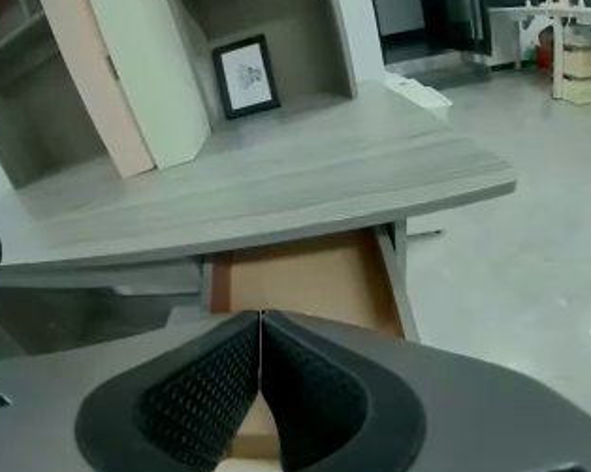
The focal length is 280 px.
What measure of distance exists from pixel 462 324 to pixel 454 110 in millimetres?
1845

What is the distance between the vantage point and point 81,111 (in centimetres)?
54.2

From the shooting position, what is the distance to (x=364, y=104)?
0.40m

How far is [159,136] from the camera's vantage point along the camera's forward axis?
34.8 cm

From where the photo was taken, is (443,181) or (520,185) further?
(520,185)

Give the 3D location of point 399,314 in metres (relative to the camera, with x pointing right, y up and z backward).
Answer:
(0.089, -0.069, -0.244)

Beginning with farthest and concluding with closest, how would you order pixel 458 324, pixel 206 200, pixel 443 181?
1. pixel 458 324
2. pixel 206 200
3. pixel 443 181

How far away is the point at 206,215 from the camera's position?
0.800ft

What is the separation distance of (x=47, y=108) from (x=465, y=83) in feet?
10.46

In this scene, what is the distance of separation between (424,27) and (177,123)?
11.792 feet

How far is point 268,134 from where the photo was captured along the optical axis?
386 millimetres

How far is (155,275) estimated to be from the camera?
30.6cm

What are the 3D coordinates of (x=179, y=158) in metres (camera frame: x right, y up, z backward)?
(-0.163, 0.104, -0.369)

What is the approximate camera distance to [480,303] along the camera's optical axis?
85.2cm

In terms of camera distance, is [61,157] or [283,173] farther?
[61,157]

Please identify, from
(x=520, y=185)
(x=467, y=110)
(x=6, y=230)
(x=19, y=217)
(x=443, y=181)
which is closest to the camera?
(x=443, y=181)

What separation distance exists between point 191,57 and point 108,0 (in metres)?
0.18

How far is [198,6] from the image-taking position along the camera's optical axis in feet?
1.36

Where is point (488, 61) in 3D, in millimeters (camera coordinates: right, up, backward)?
(2040, 1664, -2287)

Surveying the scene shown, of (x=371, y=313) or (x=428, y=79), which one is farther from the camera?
(x=428, y=79)

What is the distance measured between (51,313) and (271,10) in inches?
37.59

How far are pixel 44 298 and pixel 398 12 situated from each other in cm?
375.0

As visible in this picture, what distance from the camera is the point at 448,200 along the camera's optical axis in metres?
0.19
